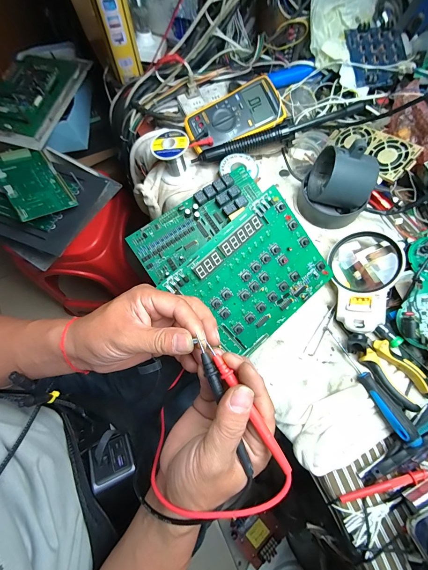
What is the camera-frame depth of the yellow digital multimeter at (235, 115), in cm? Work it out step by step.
Edge pixels: (189, 140), (279, 95)
Real span parallel to the image plane ≈ 18.9 cm
Span in pixels = √((279 − 189)² + (140 − 95)²) = 101 px
Focal length ≈ 270 px
Distance = focal length × real span / span in pixels = 270 × 18.9 / 101 = 50.5 cm
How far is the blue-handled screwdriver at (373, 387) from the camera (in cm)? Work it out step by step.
Edge pixels: (326, 329), (427, 424)
Real span parallel to the image plane ≈ 18.1 cm
Span in pixels = √((427 − 326)² + (424 − 329)²) = 139 px
Distance = focal length × real span / span in pixels = 270 × 18.1 / 139 = 35.2 cm
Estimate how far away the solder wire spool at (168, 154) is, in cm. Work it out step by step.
Edge pixels: (172, 129), (173, 176)
Real span parallel to the image plane ≈ 8.4 cm
Span in pixels = √((173 − 172)² + (176 − 129)²) = 47 px
Distance = focal length × real span / span in pixels = 270 × 8.4 / 47 = 48.3 cm
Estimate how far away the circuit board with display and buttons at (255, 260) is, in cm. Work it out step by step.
Edge pixels: (160, 289), (275, 186)
Real span parallel to the image plane ≈ 20.7 cm
Span in pixels = √((275 − 160)² + (289 − 186)²) = 154 px
Distance = focal length × real span / span in pixels = 270 × 20.7 / 154 = 36.3 cm
